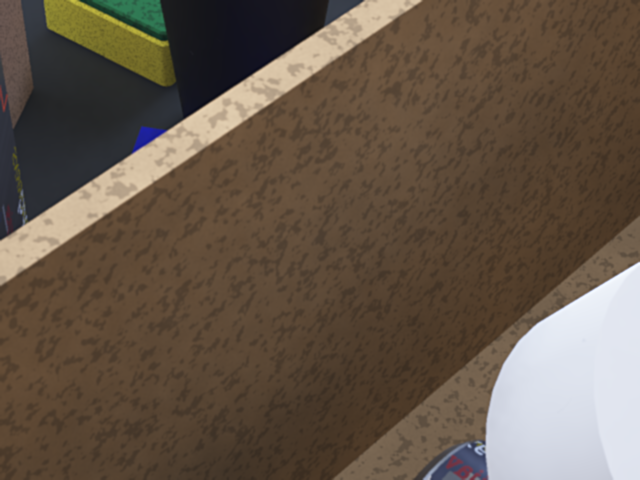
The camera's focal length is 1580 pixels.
What's the depth to point (106, 169)?
=> 0.680m.
How far does point (289, 53) lie from the point of view of this shot?
=> 0.409m.
Tell me the distance between the camera and point (209, 384).
=> 0.462m.
How much is the distance from point (33, 124) to point (574, 169)?
=> 0.250m.
distance from camera to point (607, 198)?
=> 0.626m.
What distance separates point (33, 124) from the camera?
=> 0.696m.
For point (477, 477) and point (574, 169), whose distance to the camera is larger?
=> Point (574, 169).
